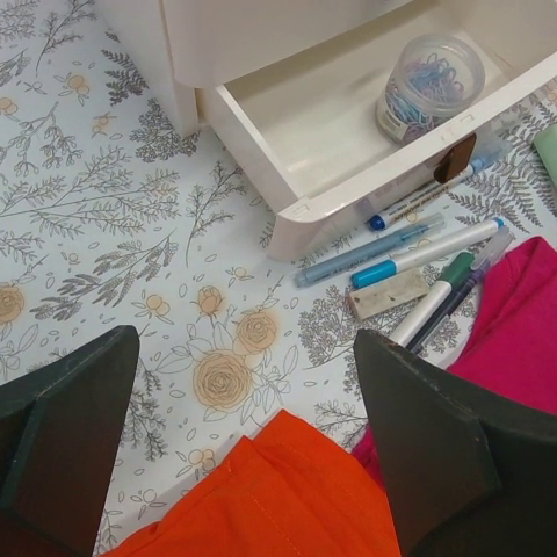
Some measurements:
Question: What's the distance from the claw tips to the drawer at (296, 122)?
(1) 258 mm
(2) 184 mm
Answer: 1

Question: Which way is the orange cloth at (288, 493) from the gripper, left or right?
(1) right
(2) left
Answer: 1

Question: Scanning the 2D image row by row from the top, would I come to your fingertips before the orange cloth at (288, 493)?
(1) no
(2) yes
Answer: 2

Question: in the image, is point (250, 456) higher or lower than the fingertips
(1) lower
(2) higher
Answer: 1

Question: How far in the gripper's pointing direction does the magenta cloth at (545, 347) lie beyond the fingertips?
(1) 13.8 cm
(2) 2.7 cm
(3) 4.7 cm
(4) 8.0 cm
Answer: 4

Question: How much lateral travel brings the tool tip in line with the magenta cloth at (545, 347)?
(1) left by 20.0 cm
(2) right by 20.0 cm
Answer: 2

